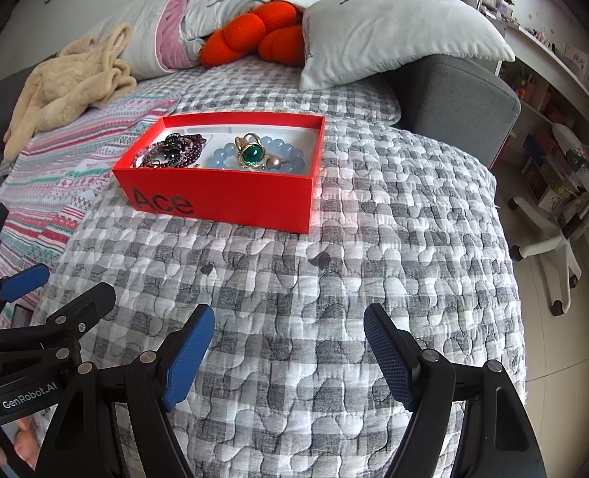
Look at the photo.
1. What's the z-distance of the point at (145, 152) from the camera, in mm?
195 millimetres
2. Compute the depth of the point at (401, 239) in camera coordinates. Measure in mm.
188 millimetres
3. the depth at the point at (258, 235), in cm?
19.3 centimetres
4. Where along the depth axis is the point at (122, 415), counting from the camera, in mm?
100 millimetres
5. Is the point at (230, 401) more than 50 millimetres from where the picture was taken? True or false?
true
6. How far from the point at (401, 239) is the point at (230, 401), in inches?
6.9 inches
